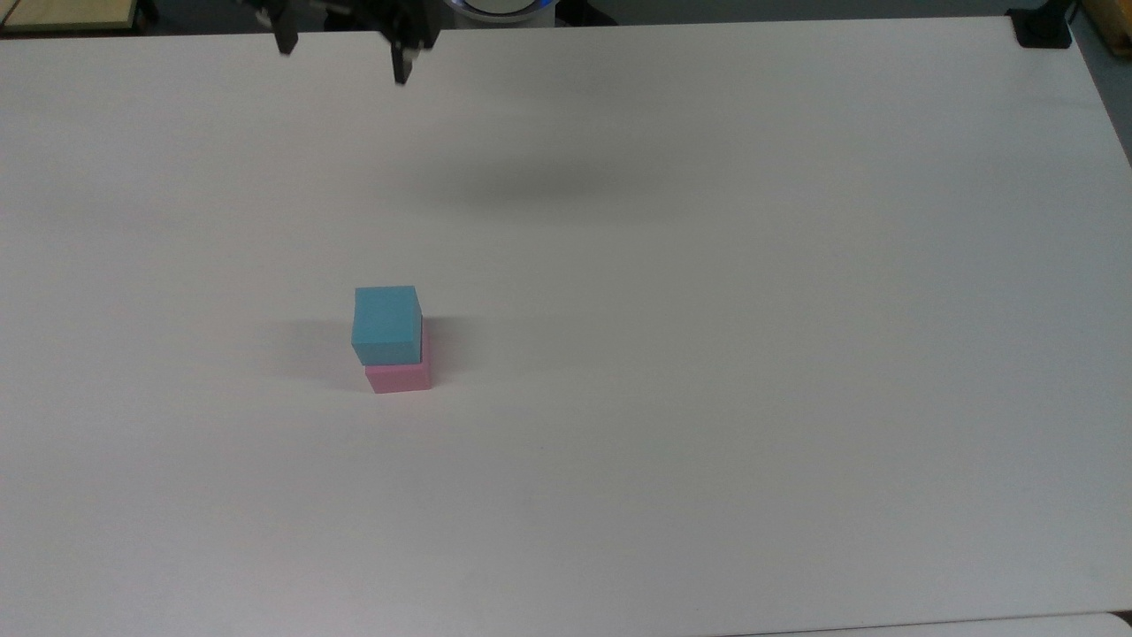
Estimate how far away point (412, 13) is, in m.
0.539
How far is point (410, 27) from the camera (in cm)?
55.1
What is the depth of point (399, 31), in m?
0.560
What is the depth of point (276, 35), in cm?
59.2
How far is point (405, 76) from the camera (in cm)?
60.0
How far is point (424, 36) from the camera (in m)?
0.554
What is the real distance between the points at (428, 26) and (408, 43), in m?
0.029
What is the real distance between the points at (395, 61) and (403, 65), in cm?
0.9
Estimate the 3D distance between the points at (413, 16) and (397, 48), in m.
0.036
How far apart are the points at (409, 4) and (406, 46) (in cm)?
3.9
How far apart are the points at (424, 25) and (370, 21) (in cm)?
3.8
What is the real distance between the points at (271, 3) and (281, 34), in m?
0.030
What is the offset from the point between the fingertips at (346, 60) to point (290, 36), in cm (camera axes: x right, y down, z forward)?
-4.1, -1.6, -0.7
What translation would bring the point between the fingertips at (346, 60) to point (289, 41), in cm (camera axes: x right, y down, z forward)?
-4.2, -1.3, -0.5
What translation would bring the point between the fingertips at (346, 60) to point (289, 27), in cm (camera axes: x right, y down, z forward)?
-4.0, -2.1, -1.1
